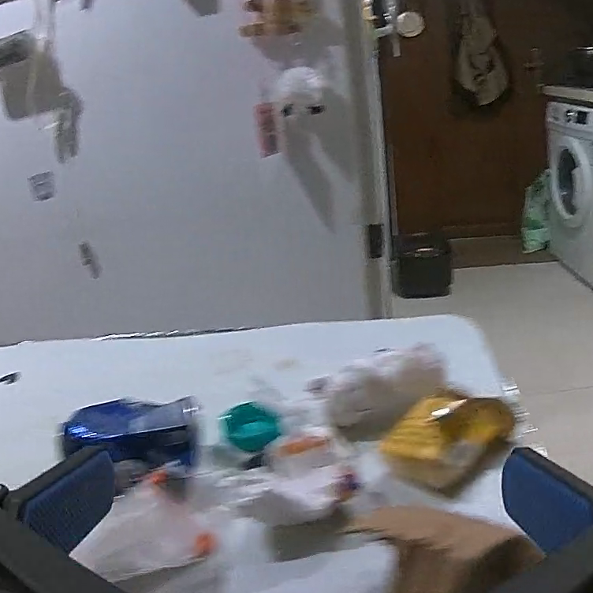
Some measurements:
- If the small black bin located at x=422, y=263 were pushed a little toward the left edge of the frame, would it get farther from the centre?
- No.
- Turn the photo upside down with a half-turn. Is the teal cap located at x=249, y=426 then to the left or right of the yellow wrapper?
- Right.
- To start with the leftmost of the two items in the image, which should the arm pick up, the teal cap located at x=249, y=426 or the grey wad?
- The teal cap.
